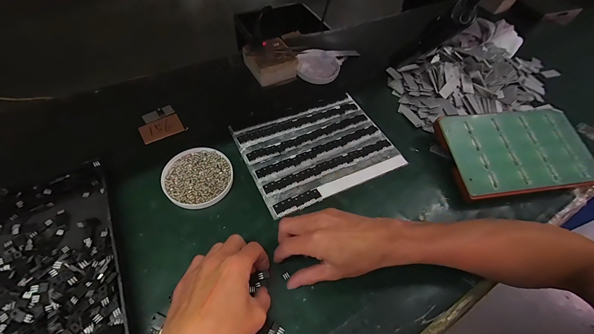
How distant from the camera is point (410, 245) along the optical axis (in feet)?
0.924

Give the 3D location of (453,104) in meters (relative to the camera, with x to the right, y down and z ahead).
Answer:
(0.305, -0.122, 0.495)

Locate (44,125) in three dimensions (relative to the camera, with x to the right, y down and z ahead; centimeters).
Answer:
(-51.8, -8.5, 52.1)

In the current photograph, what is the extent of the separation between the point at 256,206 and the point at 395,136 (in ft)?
0.912

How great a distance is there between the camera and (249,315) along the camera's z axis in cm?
23.1

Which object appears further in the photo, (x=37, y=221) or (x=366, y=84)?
(x=366, y=84)

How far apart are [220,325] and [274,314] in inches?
3.82

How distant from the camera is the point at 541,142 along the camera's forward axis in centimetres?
41.7

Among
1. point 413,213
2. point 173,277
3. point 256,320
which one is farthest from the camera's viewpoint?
point 413,213

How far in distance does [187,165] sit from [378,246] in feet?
0.967

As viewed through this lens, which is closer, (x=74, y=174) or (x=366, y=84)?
(x=74, y=174)

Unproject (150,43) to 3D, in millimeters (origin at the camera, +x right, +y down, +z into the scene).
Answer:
(-988, -832, 1719)

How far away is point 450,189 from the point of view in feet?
1.381

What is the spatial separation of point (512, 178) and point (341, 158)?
261 millimetres

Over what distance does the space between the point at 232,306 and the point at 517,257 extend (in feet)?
1.061

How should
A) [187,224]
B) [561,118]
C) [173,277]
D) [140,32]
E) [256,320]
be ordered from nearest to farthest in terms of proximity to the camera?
[256,320] → [173,277] → [187,224] → [561,118] → [140,32]

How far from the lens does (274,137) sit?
17.17 inches

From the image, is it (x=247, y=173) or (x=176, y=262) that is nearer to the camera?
(x=176, y=262)

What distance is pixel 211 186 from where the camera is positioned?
14.63 inches

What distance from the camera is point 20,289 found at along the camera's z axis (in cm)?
27.9

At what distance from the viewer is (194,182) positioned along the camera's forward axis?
0.374 m

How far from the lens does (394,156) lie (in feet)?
1.402

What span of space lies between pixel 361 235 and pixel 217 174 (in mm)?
225
